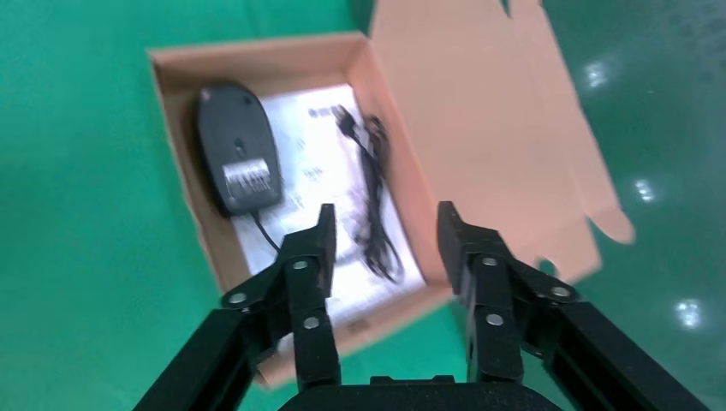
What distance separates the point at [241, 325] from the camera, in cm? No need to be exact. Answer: Roughly 10 cm
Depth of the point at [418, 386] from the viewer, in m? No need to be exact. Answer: Roughly 0.07 m
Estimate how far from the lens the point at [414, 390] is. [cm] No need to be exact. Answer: Roughly 7 cm
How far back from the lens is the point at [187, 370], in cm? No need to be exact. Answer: Roughly 8 cm
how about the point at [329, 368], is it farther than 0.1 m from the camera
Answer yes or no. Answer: No
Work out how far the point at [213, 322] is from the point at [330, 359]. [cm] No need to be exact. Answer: Roughly 3 cm
